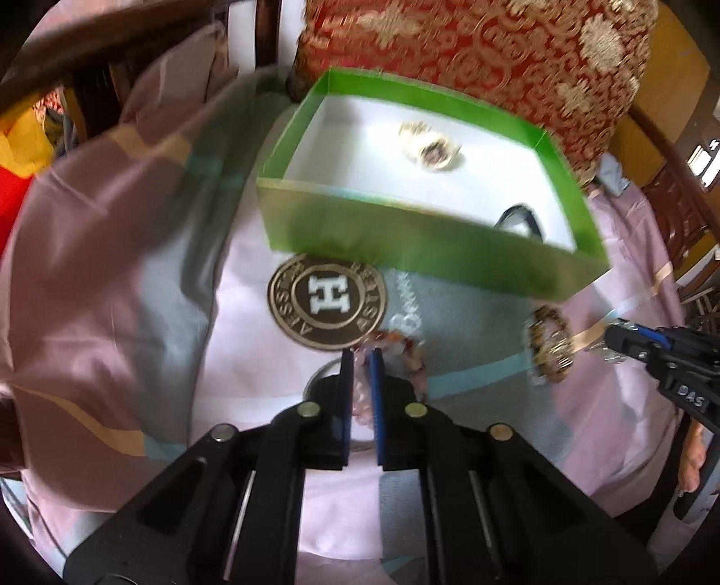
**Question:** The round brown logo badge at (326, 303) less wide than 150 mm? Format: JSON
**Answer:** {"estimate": true}

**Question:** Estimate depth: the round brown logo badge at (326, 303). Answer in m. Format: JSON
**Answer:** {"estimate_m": 0.185}

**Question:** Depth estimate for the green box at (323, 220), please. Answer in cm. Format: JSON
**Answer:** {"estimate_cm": 16.4}

